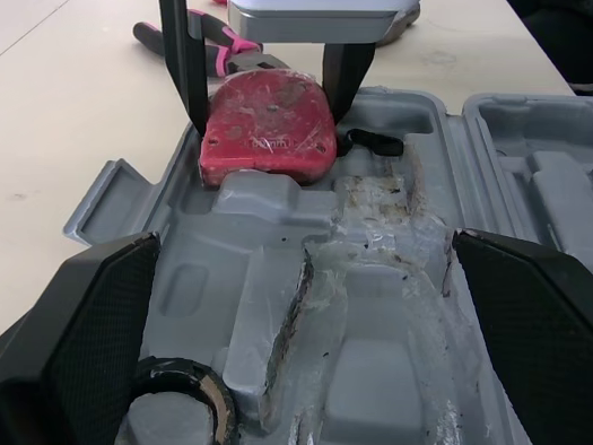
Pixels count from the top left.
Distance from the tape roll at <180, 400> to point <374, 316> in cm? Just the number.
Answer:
6.8
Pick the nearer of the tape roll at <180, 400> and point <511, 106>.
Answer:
tape roll at <180, 400>
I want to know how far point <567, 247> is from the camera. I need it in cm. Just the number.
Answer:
15.2
